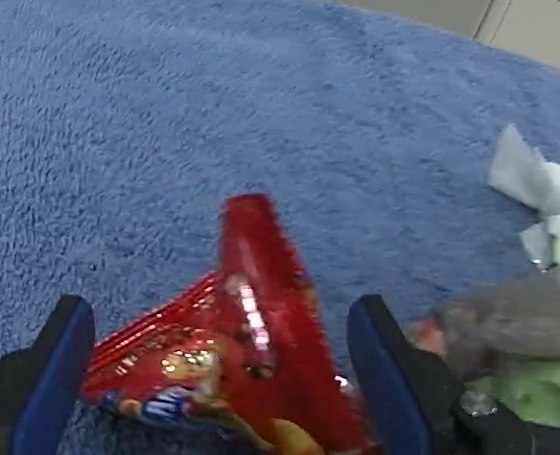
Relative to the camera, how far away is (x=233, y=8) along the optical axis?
11.13 inches

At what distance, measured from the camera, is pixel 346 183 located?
0.213 metres

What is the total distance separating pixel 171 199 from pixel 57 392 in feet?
0.351

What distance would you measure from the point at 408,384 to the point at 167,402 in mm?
60

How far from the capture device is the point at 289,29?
0.924 feet

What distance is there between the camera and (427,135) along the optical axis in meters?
0.249

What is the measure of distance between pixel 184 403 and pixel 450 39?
305 millimetres

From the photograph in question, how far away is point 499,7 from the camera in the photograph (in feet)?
3.409

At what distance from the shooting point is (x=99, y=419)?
0.131 metres

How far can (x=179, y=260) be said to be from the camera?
17.0 cm

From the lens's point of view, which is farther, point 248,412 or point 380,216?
point 380,216

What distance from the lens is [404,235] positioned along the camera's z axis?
0.203 m

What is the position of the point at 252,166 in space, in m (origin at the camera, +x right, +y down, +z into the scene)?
(-0.011, -0.025, 0.206)

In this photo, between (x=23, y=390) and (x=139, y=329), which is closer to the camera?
(x=23, y=390)

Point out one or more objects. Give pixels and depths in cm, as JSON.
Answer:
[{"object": "blue plush cover", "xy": [64, 150], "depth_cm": 18.7}, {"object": "grey crumpled bag", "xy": [521, 316], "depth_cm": 14.1}, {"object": "white tissue", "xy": [553, 183], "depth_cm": 20.3}, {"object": "red snack wrapper", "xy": [237, 374], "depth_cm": 10.7}]

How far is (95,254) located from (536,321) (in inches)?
5.61

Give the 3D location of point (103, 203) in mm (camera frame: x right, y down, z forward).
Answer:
(-64, -8, 177)
